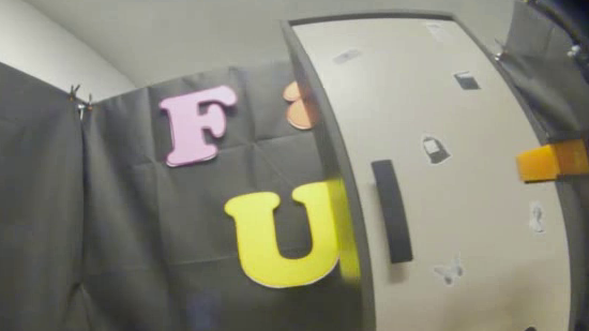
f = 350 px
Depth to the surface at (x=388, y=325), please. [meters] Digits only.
0.452
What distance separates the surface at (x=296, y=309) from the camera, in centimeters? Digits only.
96.6
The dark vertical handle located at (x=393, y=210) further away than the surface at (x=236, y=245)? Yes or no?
no
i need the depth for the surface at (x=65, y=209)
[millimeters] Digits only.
1068
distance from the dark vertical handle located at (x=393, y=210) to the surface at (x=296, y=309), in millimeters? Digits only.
633
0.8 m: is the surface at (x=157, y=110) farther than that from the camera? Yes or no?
yes
